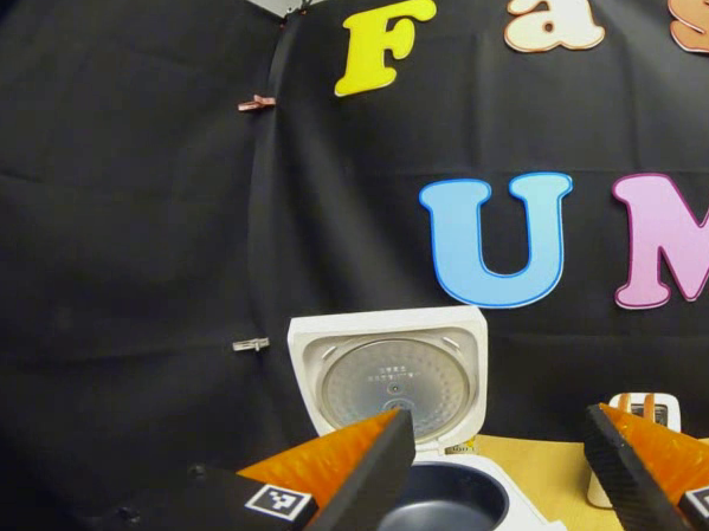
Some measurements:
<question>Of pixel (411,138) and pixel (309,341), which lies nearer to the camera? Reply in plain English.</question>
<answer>Pixel (309,341) is nearer the lens.</answer>
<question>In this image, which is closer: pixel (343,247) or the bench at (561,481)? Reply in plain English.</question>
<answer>The closer one is the bench at (561,481).</answer>
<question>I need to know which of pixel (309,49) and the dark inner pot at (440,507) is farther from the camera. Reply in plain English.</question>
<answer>Pixel (309,49) is further away.</answer>
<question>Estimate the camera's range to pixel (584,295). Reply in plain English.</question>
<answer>I'd estimate 64.1 cm.</answer>
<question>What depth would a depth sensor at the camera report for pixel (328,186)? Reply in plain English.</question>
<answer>The camera is 95.4 cm from pixel (328,186).</answer>
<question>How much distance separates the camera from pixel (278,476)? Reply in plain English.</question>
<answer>Its depth is about 10.0 cm.</answer>
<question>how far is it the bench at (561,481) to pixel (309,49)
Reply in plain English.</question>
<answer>About 137.6 cm, straight-line.</answer>
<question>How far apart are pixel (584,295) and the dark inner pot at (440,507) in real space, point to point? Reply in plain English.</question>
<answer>They're about 52.9 cm apart.</answer>
